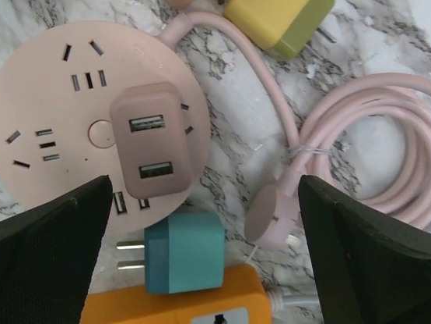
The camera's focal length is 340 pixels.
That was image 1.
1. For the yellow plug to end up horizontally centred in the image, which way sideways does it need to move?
Left
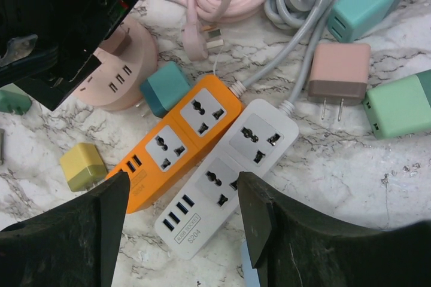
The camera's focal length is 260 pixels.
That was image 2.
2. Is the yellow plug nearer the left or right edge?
Left
